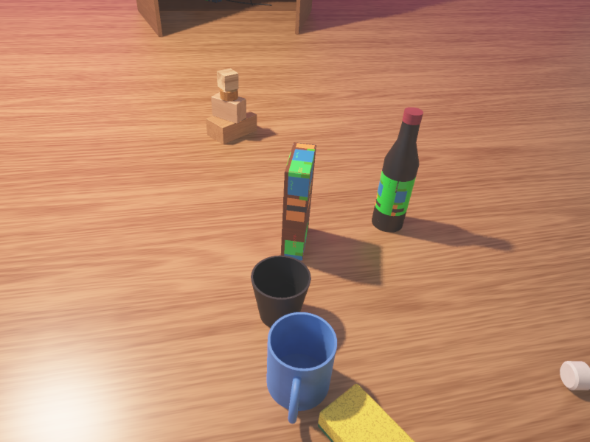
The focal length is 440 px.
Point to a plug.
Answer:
(575, 375)

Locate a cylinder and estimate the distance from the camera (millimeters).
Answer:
[228, 95], 1007 millimeters

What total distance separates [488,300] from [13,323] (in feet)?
2.35

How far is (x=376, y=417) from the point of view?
0.52 meters

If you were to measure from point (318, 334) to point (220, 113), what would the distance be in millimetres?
657

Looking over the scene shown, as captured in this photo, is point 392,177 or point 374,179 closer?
point 392,177

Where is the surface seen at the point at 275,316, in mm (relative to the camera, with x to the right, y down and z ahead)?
(-27, 133, 619)

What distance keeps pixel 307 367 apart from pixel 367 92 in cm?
96.0

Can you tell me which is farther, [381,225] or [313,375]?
[381,225]

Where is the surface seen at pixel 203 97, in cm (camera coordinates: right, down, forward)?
(-25.6, -34.7, 124.2)

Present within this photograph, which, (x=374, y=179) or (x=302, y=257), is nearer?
(x=302, y=257)

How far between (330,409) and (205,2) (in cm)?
196.3

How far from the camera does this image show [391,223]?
81.6 cm

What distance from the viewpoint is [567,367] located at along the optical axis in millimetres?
592

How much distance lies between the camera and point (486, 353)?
0.63 metres

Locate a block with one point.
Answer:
(230, 128)

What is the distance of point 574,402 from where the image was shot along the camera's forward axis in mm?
581

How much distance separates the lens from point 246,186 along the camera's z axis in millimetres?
922

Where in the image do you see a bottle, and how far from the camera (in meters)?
(398, 175), 0.750 meters

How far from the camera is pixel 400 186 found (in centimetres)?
76.3

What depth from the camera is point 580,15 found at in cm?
222.3
